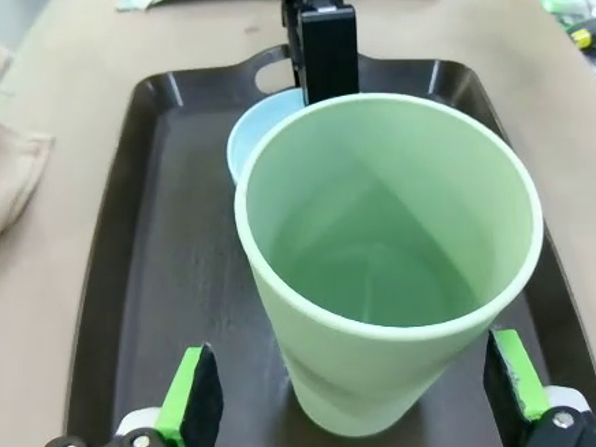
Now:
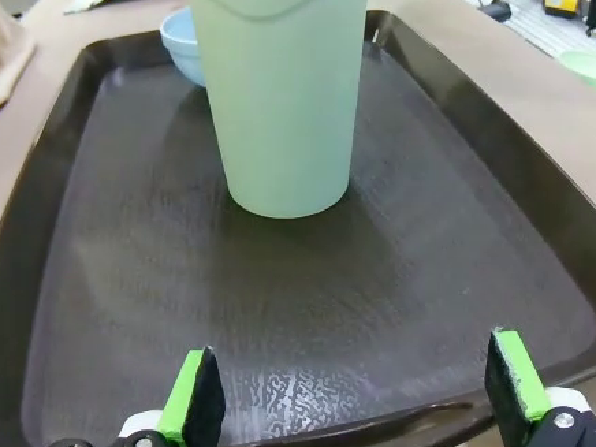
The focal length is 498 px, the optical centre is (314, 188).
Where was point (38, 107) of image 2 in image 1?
[85, 206]
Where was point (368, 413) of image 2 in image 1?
out of view
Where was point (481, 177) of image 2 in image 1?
hidden
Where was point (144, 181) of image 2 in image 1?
hidden
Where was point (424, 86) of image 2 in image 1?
hidden
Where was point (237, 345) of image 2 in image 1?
out of view
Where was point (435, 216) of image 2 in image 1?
out of view
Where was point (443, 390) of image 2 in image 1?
out of view
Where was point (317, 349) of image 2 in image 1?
out of view
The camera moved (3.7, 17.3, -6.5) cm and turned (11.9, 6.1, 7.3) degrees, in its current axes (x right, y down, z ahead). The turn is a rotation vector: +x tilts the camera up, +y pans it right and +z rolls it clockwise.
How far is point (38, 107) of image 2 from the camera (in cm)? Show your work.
Match in image 1: (85, 206)
Lens distortion: too large to triangulate
Depth: about 37.4 cm
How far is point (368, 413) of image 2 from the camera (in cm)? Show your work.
Match in image 1: out of view, so can't triangulate
Depth: about 16.7 cm
